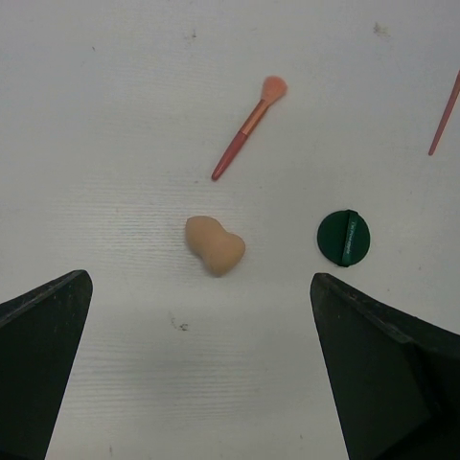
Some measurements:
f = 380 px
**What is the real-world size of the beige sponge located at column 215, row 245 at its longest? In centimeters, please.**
5.7

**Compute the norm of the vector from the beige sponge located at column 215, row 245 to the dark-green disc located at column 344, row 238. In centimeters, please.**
12.6

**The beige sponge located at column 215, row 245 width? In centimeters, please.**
3.4

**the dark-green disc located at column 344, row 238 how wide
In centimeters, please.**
5.0

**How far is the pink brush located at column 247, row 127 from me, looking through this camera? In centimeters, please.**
34.5

